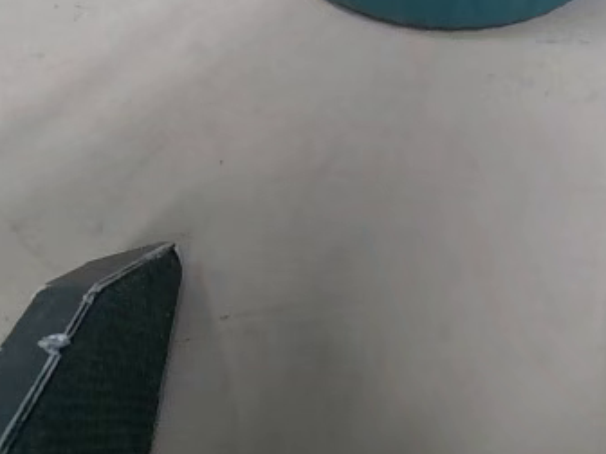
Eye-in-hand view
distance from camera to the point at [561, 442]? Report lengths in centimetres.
around 9.0 centimetres
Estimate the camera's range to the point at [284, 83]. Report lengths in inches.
around 5.2 inches
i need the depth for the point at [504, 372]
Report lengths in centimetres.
around 9.6 centimetres
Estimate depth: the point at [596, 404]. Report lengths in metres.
around 0.092 metres
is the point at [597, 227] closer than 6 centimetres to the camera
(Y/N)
N
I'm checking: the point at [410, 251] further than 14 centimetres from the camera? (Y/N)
N
